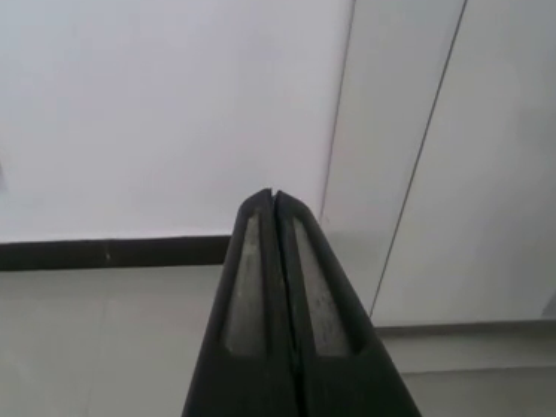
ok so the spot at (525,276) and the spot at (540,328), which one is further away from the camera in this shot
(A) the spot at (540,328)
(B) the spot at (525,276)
(A)
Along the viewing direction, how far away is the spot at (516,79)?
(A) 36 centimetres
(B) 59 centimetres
(A)
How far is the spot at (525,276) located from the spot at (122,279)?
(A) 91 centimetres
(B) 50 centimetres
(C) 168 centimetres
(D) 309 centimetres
(B)
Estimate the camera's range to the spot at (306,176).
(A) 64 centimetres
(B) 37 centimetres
(A)
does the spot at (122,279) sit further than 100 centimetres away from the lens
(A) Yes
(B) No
(B)
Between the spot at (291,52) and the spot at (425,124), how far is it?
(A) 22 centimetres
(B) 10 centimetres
(A)
